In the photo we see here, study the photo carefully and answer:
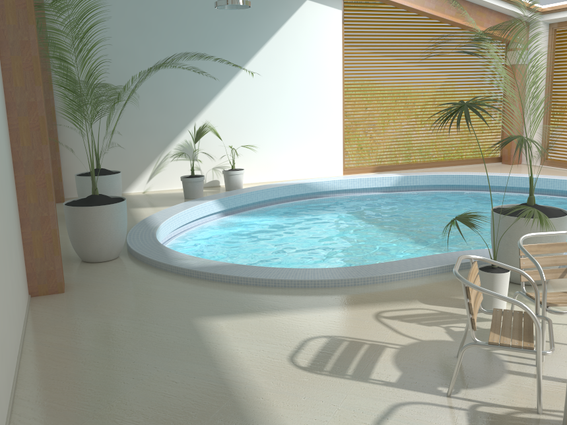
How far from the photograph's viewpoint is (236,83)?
10953mm

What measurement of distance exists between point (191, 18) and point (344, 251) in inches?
217

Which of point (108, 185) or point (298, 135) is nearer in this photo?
point (108, 185)

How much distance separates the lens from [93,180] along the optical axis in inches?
250

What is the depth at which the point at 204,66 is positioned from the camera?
35.1 ft

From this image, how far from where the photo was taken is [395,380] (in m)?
3.62

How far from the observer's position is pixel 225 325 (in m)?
4.55

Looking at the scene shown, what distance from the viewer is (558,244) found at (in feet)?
13.5

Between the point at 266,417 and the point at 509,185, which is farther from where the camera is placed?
the point at 509,185

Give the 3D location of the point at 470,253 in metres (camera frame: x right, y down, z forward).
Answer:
(1.92, 0.42, 6.01)

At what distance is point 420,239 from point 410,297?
3004mm

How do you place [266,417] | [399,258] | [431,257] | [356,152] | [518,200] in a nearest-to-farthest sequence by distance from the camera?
[266,417]
[431,257]
[399,258]
[518,200]
[356,152]

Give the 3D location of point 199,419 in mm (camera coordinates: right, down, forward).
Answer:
(-465, 1149, 3249)

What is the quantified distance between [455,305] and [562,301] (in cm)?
107

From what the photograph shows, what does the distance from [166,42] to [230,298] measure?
21.9ft

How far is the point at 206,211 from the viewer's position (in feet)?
30.3

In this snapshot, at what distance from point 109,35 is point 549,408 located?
9117 millimetres

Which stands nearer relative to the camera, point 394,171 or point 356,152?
point 394,171

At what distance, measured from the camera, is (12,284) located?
165 inches

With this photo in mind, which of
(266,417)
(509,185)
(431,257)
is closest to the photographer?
(266,417)

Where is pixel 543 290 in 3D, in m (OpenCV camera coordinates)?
(1.67, 0.50, 3.74)

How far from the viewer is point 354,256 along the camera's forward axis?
285 inches

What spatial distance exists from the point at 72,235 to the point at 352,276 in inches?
118
